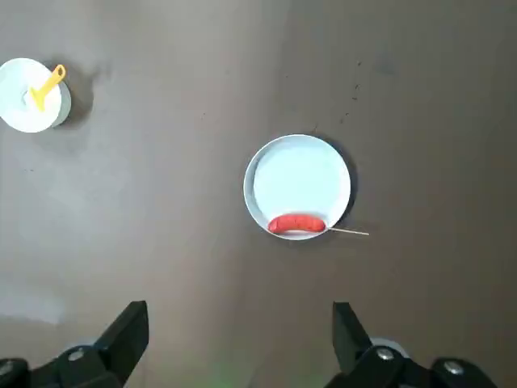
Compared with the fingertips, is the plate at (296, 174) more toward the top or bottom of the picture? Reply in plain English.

The plate at (296, 174) is closer to the top edge than the fingertips.

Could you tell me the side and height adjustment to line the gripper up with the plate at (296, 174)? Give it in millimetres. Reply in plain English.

Jog 72 millimetres right and 46 millimetres up.

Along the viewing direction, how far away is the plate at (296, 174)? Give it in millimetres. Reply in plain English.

About 550 millimetres from the camera.

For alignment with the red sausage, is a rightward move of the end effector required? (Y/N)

Y

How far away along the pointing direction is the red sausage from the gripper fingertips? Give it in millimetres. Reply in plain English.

Approximately 380 millimetres.

